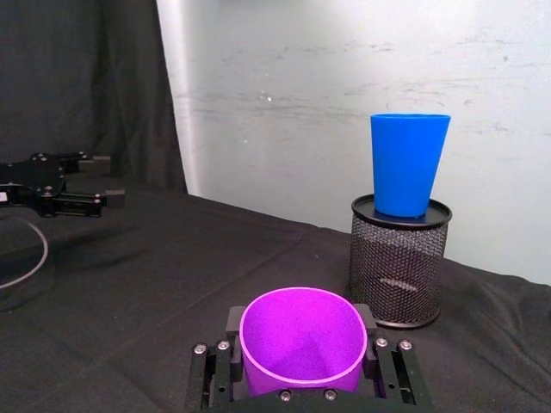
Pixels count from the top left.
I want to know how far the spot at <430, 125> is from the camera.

It's roughly 0.25 m from the lens.

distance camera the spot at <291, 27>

0.77 m from the camera.

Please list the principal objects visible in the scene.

Two cups, a mesh holder and robotic grippers

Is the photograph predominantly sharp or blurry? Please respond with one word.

Sharp

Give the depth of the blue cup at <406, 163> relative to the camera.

Estimated at 0.26 m.

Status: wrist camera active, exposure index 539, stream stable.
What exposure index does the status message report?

An exposure index of 539

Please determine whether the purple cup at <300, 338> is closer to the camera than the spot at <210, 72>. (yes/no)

yes

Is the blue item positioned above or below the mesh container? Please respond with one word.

Above

